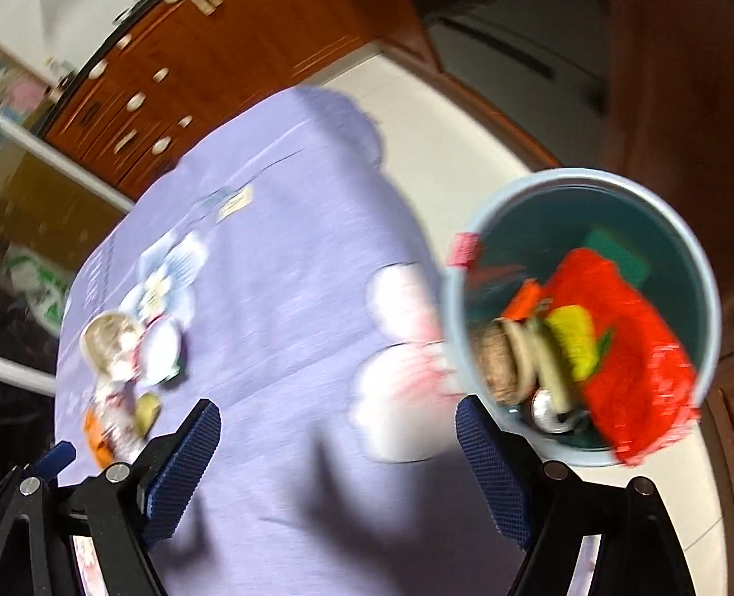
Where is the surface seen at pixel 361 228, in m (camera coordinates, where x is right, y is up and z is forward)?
(-0.003, 0.049, 0.239)

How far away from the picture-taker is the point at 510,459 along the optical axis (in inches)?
3.00

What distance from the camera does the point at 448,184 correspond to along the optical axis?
83.3 centimetres

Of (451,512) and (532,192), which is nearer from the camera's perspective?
(451,512)

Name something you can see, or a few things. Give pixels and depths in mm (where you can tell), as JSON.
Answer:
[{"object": "blue bin", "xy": [462, 330], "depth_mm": 238}, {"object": "red wrapper", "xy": [635, 354]}, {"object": "pale floor", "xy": [454, 108], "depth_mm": 918}]

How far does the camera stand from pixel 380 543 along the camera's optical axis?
154 mm

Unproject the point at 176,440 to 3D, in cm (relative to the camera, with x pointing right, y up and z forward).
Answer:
(-5.3, -4.0, 8.0)

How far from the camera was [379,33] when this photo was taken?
3.265 feet

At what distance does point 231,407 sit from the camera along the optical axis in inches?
8.94

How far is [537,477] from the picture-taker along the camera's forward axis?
0.069 metres

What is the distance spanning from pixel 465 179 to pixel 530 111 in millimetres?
271

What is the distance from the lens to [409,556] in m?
0.145

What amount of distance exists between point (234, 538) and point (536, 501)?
0.710ft

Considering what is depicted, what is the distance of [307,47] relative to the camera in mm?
1067

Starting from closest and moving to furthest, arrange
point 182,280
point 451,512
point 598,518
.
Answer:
point 598,518 < point 451,512 < point 182,280

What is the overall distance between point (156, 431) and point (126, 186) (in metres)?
1.409

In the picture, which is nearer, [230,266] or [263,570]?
[263,570]

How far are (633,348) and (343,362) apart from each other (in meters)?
0.193
